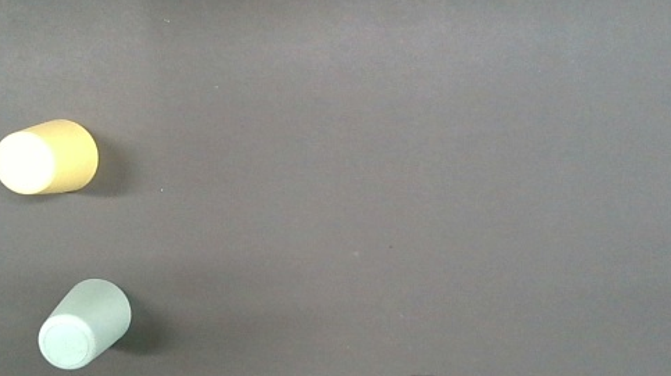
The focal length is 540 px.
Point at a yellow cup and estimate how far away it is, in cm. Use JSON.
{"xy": [49, 157], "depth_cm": 48.3}
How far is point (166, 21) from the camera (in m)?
0.54
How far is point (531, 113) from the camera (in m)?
0.55
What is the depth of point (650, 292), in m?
0.58
